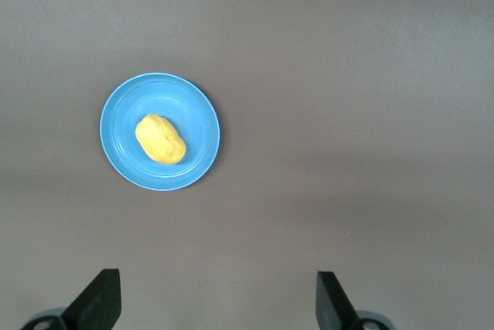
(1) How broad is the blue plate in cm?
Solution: 19.8
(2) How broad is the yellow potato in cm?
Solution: 5.7
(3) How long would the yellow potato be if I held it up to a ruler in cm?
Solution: 8.6
